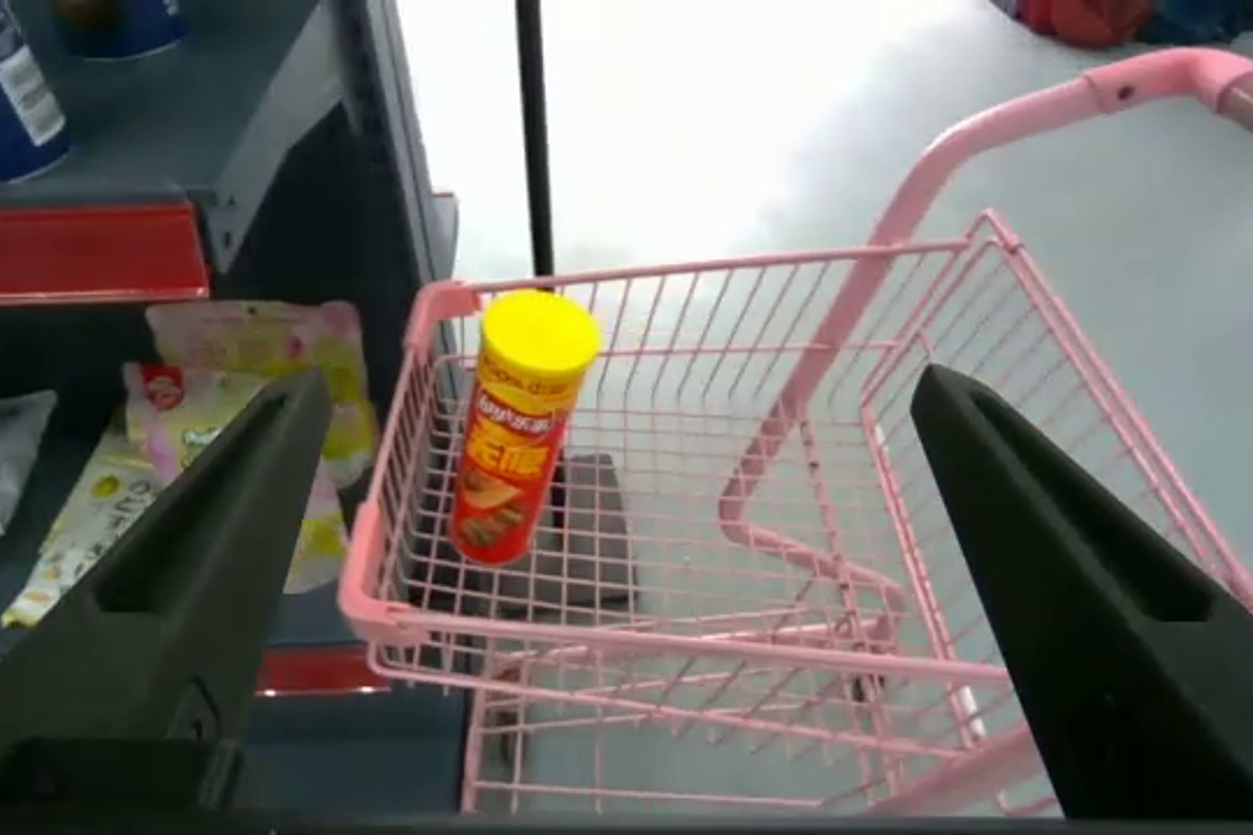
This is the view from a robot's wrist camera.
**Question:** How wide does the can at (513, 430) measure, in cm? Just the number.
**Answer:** 6.1

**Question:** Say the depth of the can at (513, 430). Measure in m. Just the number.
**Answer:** 0.459

